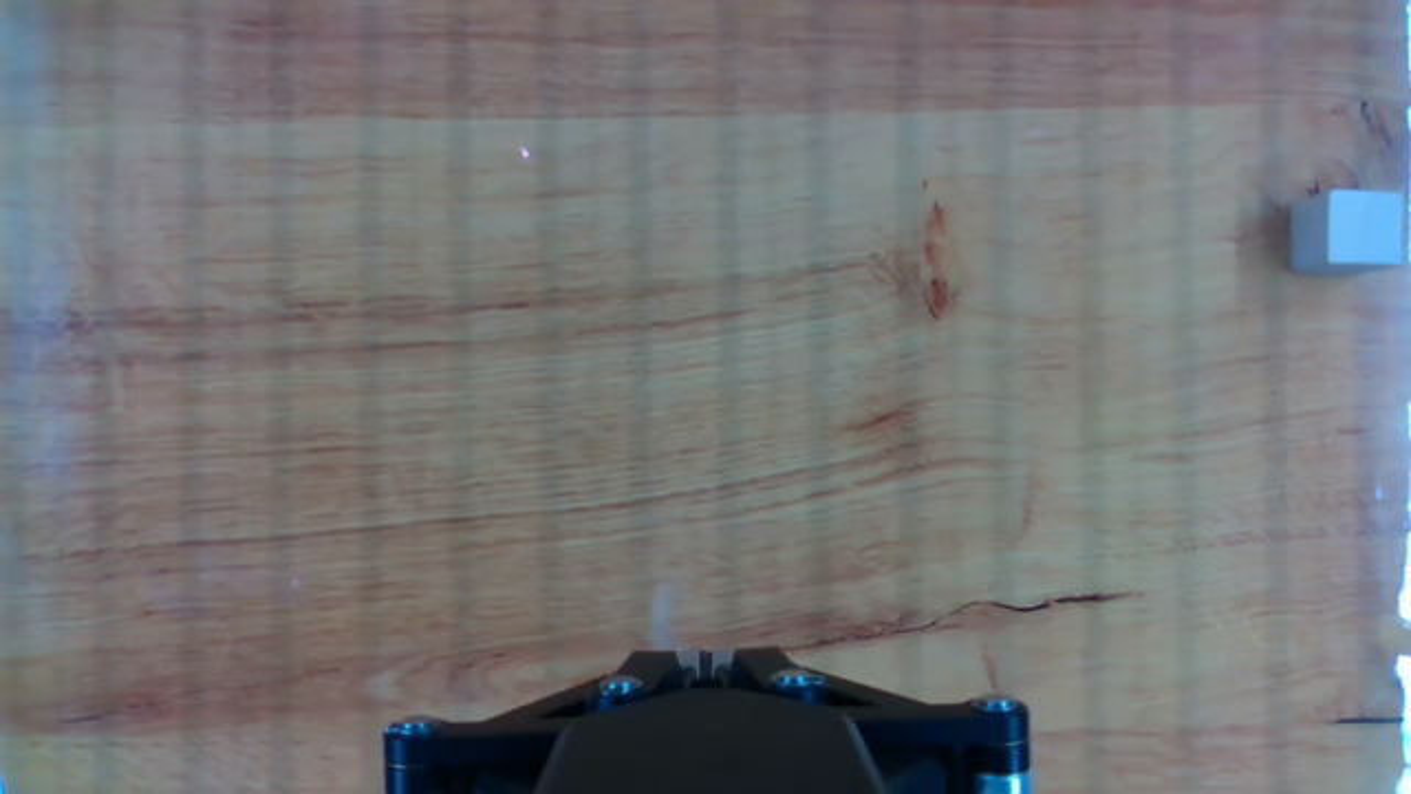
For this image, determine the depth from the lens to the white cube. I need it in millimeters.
410
